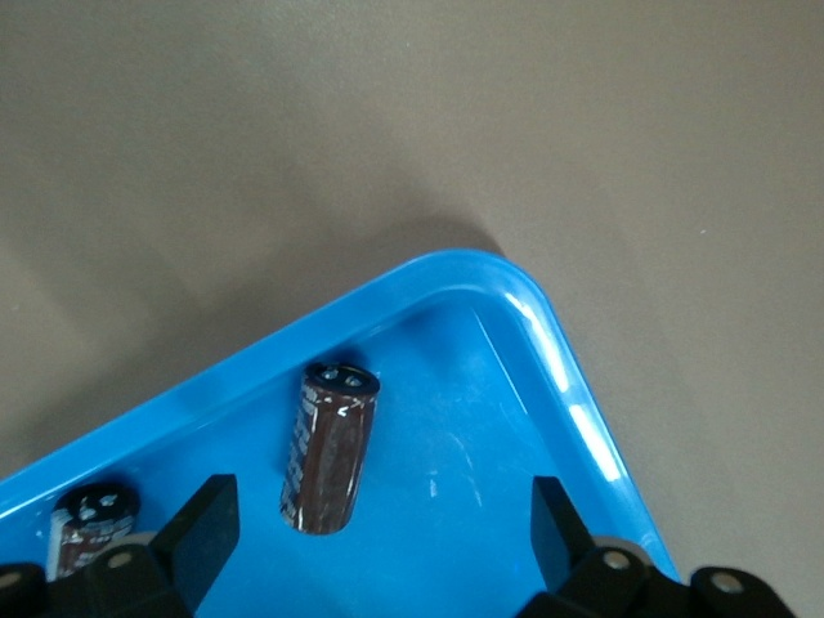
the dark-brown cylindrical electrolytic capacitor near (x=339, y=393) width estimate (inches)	1.1
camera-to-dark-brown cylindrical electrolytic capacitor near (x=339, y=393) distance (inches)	7.0
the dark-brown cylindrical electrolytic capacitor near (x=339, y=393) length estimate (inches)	2.6
